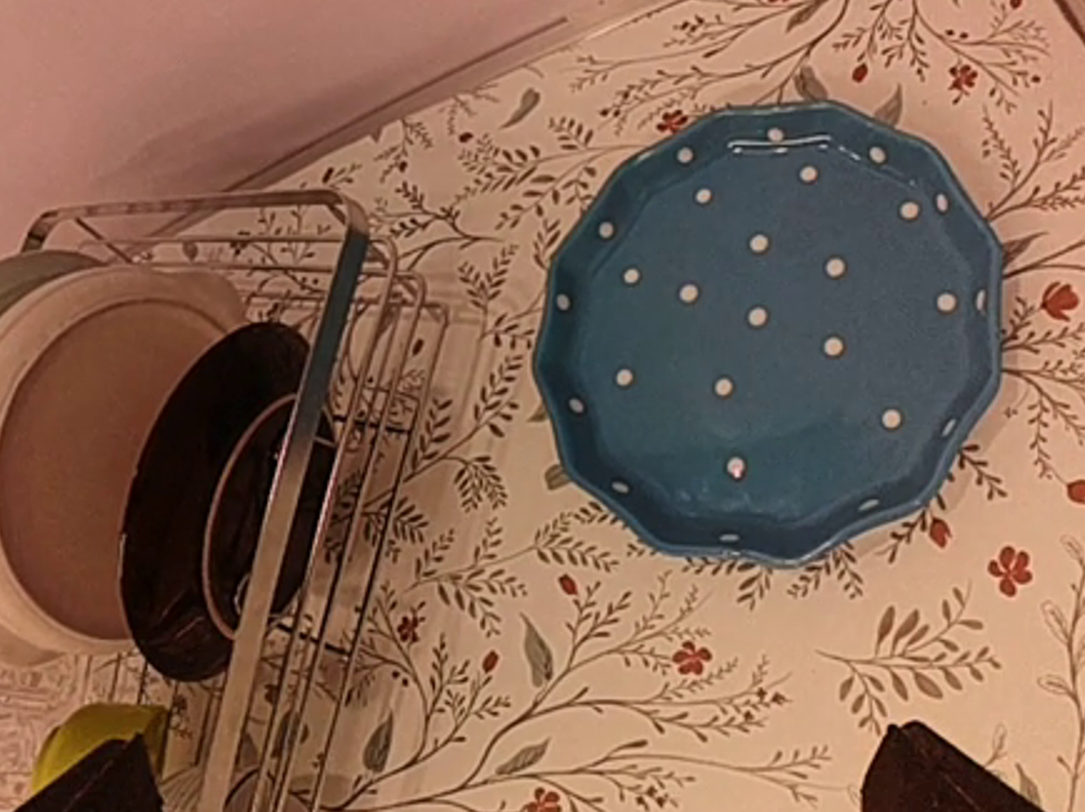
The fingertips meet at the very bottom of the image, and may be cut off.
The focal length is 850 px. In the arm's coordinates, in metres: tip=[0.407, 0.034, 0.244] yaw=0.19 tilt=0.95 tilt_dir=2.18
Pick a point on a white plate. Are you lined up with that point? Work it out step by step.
White plate: at (61, 391)
Where the gripper would land if lowered straight down: (830, 706)
Offset right in the picture ≈ -0.254 m
Offset up in the picture ≈ 0.127 m
Picture right, in the arm's axes = (cos(yaw), sin(yaw)) = (cos(0.19), sin(0.19)) = (0.982, 0.189)
Picture up, in the arm's axes = (-sin(yaw), cos(yaw)) = (-0.189, 0.982)
Move = offset right × picture right + offset up × picture up = -0.254 × (0.982, 0.189) + 0.127 × (-0.189, 0.982) = (-0.273, 0.077) m
New position = tip + move = (0.407, 0.034) + (-0.273, 0.077) = (0.134, 0.111) m
Length of the move = √((-0.273)² + 0.077²) = 0.284 m
Lined up (within 0.02 m)? 0.284 ≥ 0.02, so no
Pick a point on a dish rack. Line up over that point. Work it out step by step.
Dish rack: at (301, 258)
Where the gripper would land if lowered straight down: (830, 706)
Offset right in the picture ≈ -0.275 m
Offset up in the picture ≈ 0.268 m
Picture right, in the arm's axes = (cos(yaw), sin(yaw)) = (cos(0.19), sin(0.19)) = (0.982, 0.189)
Picture up, in the arm's axes = (-sin(yaw), cos(yaw)) = (-0.189, 0.982)
Move = offset right × picture right + offset up × picture up = -0.275 × (0.982, 0.189) + 0.268 × (-0.189, 0.982) = (-0.321, 0.211) m
New position = tip + move = (0.407, 0.034) + (-0.321, 0.211) = (0.086, 0.245) m
Length of the move = √((-0.321)² + 0.211²) = 0.384 m
Lined up already (within 0.02 m)? 0.384 ≥ 0.02, so no
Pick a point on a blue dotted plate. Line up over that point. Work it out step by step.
Blue dotted plate: at (773, 366)
Where the gripper would land if lowered straight down: (830, 706)
Offset right in the picture ≈ -0.006 m
Offset up in the picture ≈ 0.134 m
Picture right, in the arm's axes = (cos(yaw), sin(yaw)) = (cos(0.19), sin(0.19)) = (0.982, 0.189)
Picture up, in the arm's axes = (-sin(yaw), cos(yaw)) = (-0.189, 0.982)
Move = offset right × picture right + offset up × picture up = -0.006 × (0.982, 0.189) + 0.134 × (-0.189, 0.982) = (-0.031, 0.130) m
New position = tip + move = (0.407, 0.034) + (-0.031, 0.130) = (0.376, 0.164) m
Length of the move = √((-0.031)² + 0.130²) = 0.134 m
Lined up already (within 0.02 m)? 0.134 ≥ 0.02, so no
